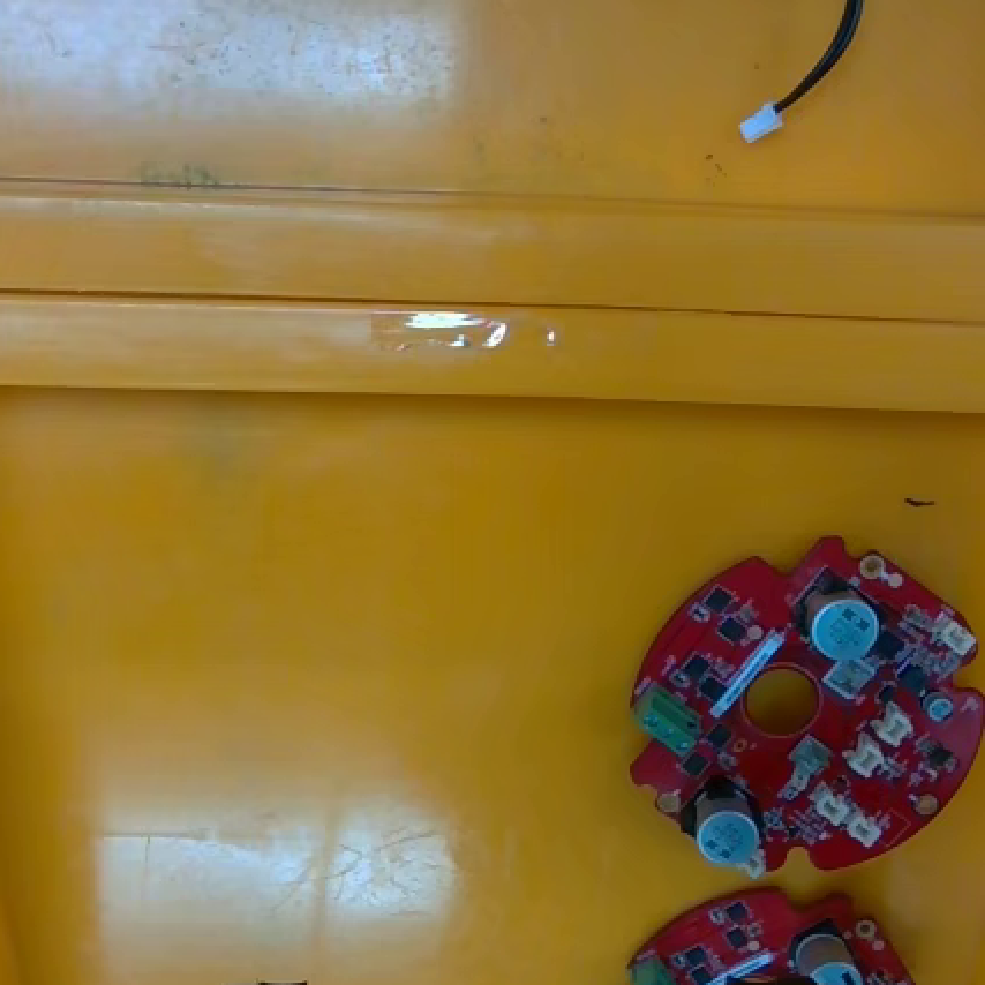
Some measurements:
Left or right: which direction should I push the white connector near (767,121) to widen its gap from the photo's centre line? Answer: right
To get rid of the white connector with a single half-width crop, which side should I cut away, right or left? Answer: right
